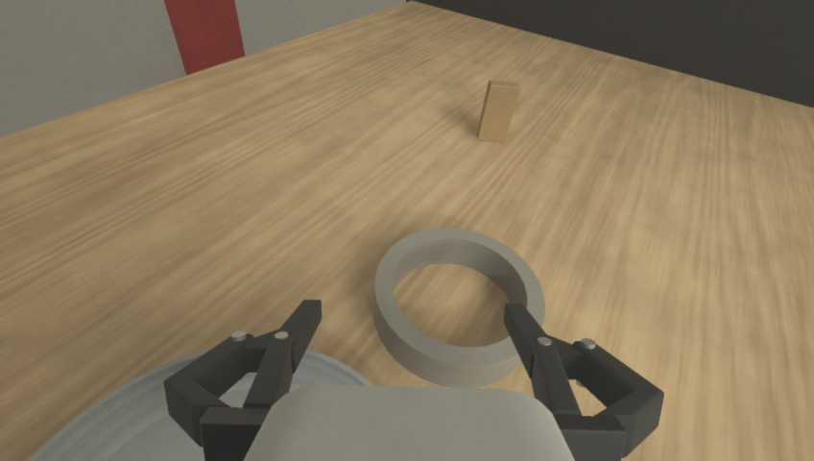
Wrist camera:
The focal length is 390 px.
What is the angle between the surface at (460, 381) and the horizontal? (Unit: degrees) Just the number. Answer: 90
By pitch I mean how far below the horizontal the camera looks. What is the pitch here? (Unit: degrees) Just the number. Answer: 44
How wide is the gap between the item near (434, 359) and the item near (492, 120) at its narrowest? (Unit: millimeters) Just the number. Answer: 156
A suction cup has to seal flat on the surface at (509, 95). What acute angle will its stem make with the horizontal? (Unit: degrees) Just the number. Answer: 0
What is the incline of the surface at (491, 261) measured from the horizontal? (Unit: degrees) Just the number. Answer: 90
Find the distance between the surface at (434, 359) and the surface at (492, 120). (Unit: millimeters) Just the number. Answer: 254
